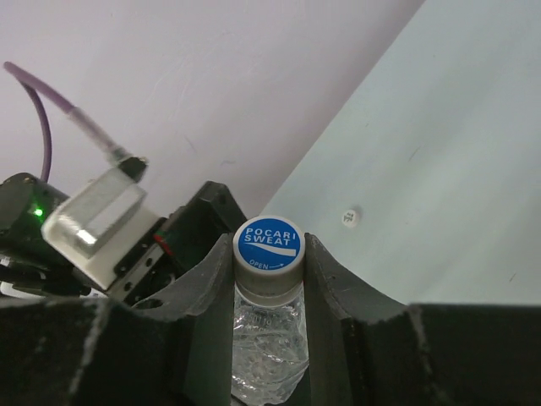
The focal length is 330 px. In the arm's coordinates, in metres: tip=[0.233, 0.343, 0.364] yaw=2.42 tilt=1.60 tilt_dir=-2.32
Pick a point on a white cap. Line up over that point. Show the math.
White cap: at (269, 245)
Where the gripper would land: (509, 381)
Error right in the image: about 0.014 m (measured in the arm's xy plane; from this camera angle, the point appears left of the landing spot)
Error up in the image: about -0.016 m (measured in the arm's xy plane; from this camera angle, the point appears above the landing spot)
Image right, in the arm's axes = (cos(yaw), sin(yaw)) = (cos(2.42), sin(2.42)) = (-0.751, 0.661)
Image up, in the arm's axes = (-sin(yaw), cos(yaw)) = (-0.661, -0.751)
Move = error right * image right + error up * image up = 0.014 * (-0.751, 0.661) + (-0.016) * (-0.661, -0.751) = (0.000, 0.021) m
Target = tip + move = (0.233, 0.343) + (0.000, 0.021) = (0.233, 0.364) m
Distance to move = sqrt(0.000^2 + 0.021^2) = 0.021 m
Lined up before moving (within 0.02 m)? 0.021 >= 0.02, so no
